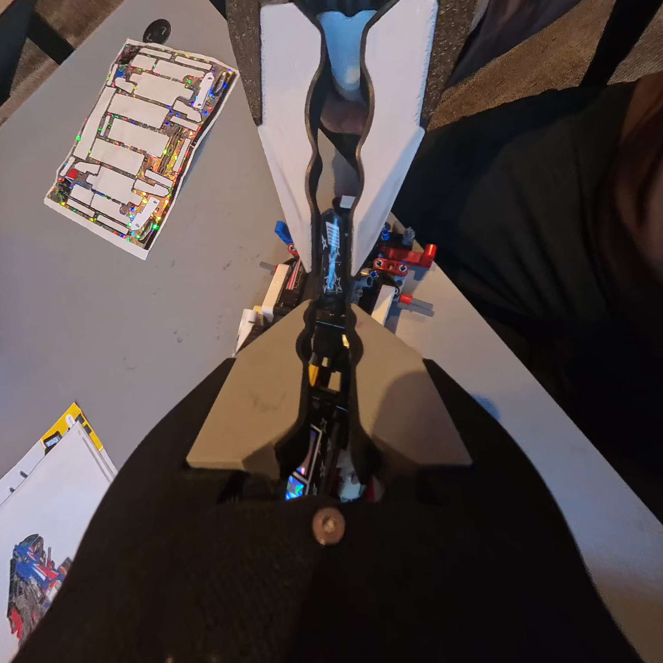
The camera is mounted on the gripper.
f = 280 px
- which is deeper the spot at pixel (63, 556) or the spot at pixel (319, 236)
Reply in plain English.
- Depth comparison of the spot at pixel (63, 556) and the spot at pixel (319, 236): the farther is the spot at pixel (63, 556).
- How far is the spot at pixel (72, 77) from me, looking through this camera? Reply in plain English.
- The range from the camera to the spot at pixel (72, 77) is 32 centimeters.
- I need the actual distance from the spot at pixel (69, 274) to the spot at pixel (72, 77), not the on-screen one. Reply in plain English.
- The 3D distance between the spot at pixel (69, 274) and the spot at pixel (72, 77) comes to 23 centimeters.
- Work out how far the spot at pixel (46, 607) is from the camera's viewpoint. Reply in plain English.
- The spot at pixel (46, 607) appears at a camera distance of 24 centimeters.
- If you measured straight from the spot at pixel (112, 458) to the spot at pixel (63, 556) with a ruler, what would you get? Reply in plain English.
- The segment joining the spot at pixel (112, 458) and the spot at pixel (63, 556) has a length of 9 centimeters.
